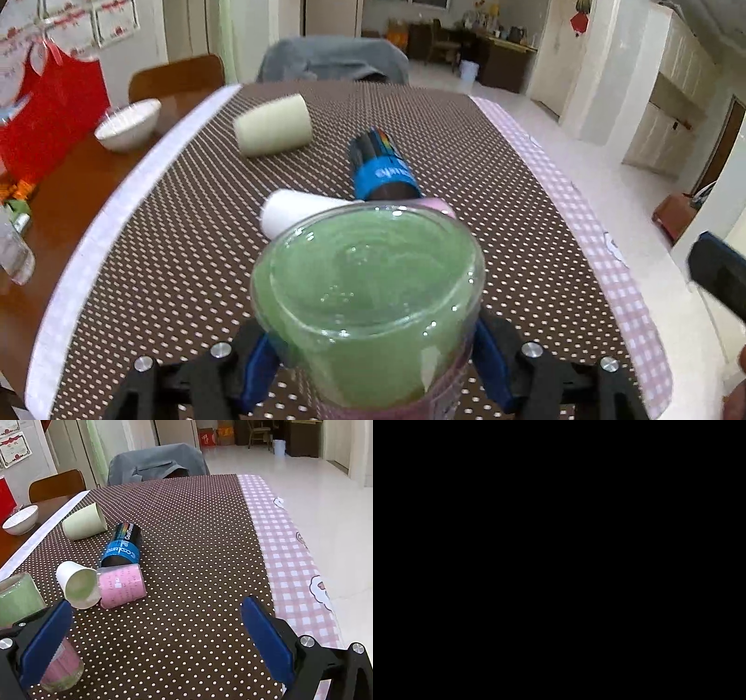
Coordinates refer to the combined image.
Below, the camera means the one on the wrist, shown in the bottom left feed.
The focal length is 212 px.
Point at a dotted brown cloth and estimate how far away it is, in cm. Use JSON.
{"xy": [189, 568], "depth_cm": 37.4}
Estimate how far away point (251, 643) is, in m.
0.230
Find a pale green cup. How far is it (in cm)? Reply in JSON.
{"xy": [82, 524], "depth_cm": 50.4}
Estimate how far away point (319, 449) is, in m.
2.699
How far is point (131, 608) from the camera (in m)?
0.323
